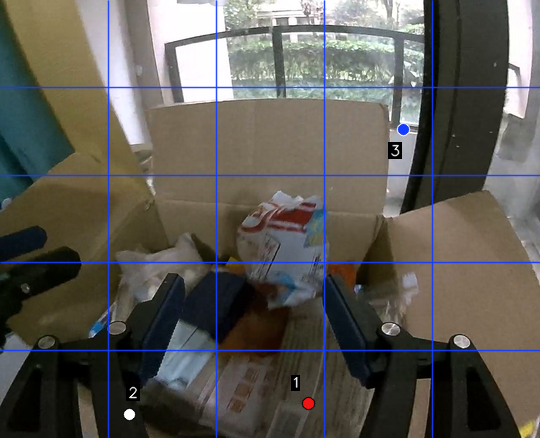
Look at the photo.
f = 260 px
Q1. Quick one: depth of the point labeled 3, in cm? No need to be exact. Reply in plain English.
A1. Somewhere near 144 cm.

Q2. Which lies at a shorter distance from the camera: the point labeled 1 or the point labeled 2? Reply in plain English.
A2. Looks like the point labeled 2.

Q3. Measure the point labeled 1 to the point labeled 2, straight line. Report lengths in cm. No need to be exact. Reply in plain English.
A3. Approximately 13 cm.

